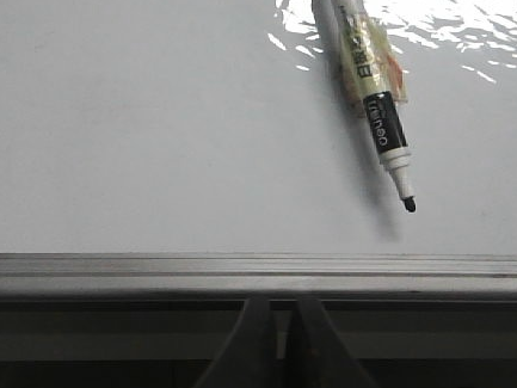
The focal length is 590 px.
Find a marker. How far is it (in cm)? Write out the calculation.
Location: (363, 63)
Edge pixels: (355, 82), (386, 73)
Apparent size = sqrt((386 - 355)^2 + (82 - 73)^2) = 32 px
Actual size: about 1.5 cm
Depth = focal length * actual size / apparent size = 590 * 1.5 / 32 = 27.7 cm
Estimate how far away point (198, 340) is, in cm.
29.7
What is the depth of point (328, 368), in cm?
8.6
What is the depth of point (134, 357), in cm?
30.7
